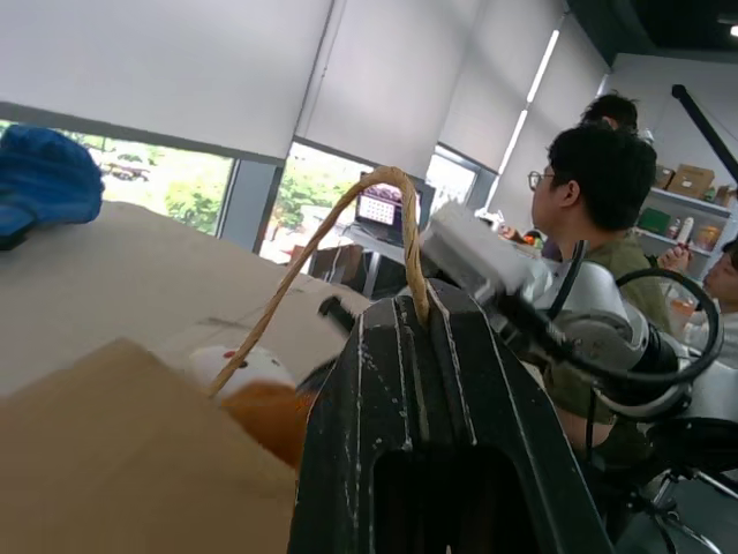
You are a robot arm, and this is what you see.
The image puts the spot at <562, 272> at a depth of 29.8 centimeters.
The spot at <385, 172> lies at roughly 9.4 centimeters from the camera.
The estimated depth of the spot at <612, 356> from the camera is 30.3 centimeters.
